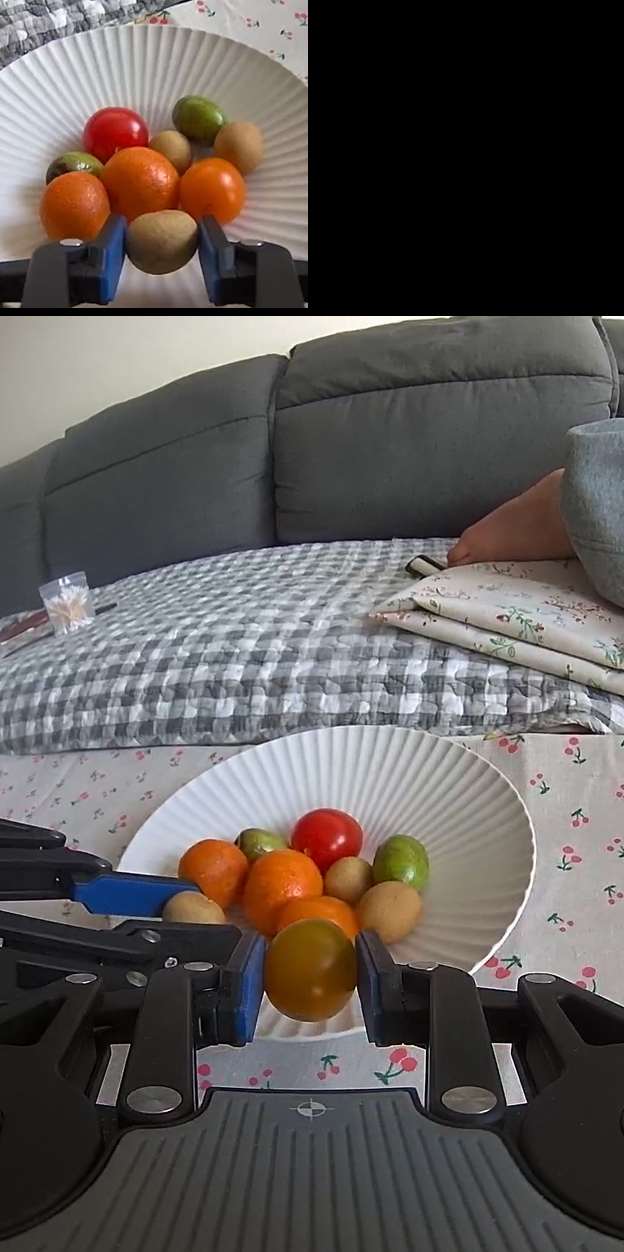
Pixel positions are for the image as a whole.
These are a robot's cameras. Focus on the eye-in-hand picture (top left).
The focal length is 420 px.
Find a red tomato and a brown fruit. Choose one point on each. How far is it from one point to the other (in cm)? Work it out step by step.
Red tomato: pixel (114, 132), depth ≈ 22.9 cm
Brown fruit: pixel (162, 241), depth ≈ 14.1 cm
Difference across the image ≈ 4.5 cm
Depth difference = 22.9 - 14.1 = 8.8 cm
Straight-line distance = √(difference across the image² + depth difference²) = √(4.5² + 8.8²) = 9.9 cm
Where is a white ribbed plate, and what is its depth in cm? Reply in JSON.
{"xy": [32, 106], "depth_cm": 25.4}
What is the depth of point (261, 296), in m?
0.08
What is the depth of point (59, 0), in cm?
33.5
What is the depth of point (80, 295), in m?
0.10
